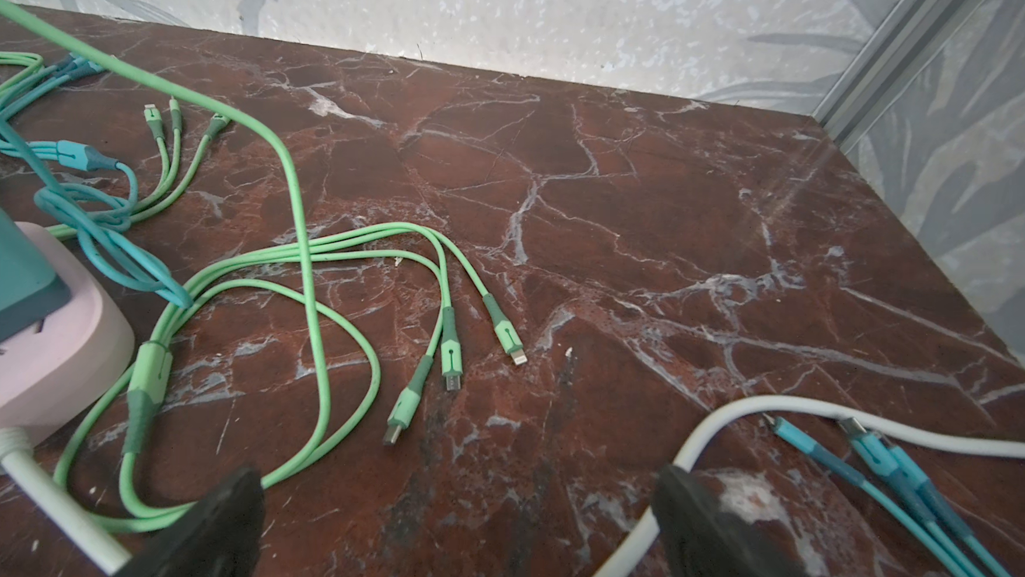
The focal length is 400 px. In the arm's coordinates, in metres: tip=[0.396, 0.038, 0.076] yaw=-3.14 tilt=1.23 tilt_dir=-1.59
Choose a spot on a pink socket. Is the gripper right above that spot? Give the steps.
Pink socket: at (29, 367)
Spot straight below the gripper: (438, 543)
Offset right in the picture ≈ -0.149 m
Offset up in the picture ≈ 0.043 m
Picture right, in the arm's axes = (cos(yaw), sin(yaw)) = (cos(-3.14), sin(-3.14)) = (-1.000, -0.002)
Picture up, in the arm's axes = (-sin(yaw), cos(yaw)) = (0.002, -1.000)
Move = offset right × picture right + offset up × picture up = -0.149 × (-1.000, -0.002) + 0.043 × (0.002, -1.000) = (0.149, -0.043) m
Target = tip + move = (0.396, 0.038) + (0.149, -0.043) = (0.545, -0.005) m
Distance to move = √(0.149² + (-0.043)²) = 0.155 m
Lined up (within 0.02 m)? 0.155 ≥ 0.02, so no
